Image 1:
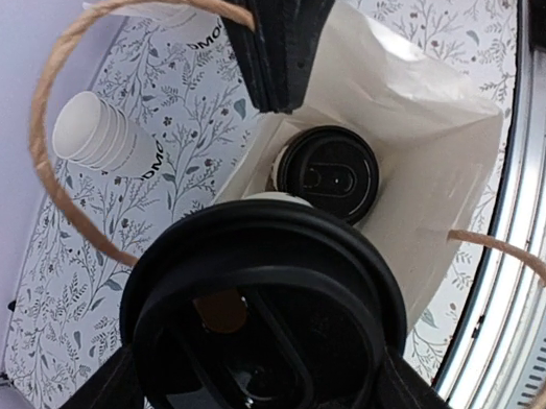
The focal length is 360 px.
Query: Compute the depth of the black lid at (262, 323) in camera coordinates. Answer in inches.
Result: around 3.4 inches
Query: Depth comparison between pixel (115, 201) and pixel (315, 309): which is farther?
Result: pixel (115, 201)
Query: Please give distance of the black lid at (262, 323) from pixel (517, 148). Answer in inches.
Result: around 16.2 inches
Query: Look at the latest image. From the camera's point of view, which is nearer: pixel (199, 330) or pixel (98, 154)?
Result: pixel (199, 330)
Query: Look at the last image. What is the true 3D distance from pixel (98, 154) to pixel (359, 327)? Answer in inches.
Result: around 15.3 inches
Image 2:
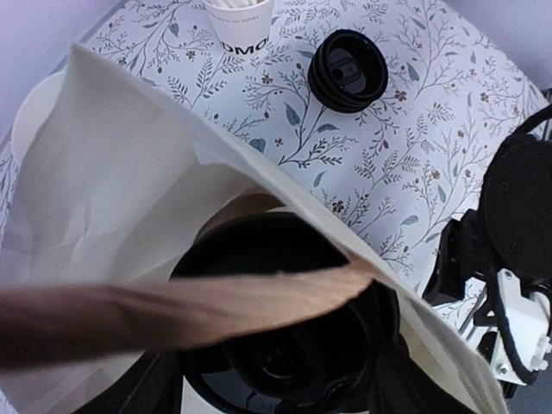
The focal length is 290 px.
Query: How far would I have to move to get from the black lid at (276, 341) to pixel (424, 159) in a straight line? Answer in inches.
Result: around 13.2 inches
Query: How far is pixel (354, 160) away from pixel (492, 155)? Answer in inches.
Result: around 8.9 inches
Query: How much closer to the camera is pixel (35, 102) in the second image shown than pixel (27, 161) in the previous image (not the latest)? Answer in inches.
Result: 14.9 inches
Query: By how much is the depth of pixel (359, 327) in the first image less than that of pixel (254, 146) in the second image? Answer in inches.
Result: 10.2 inches
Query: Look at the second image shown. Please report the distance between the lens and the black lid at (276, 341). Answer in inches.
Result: around 3.7 inches
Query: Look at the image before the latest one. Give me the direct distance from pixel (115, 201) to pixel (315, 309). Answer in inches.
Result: around 20.4 inches
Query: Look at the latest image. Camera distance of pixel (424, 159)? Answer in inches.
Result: around 13.6 inches
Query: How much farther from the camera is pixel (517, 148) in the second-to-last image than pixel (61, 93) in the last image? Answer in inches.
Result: 6.4 inches
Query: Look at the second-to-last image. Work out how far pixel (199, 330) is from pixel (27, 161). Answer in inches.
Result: around 26.0 inches
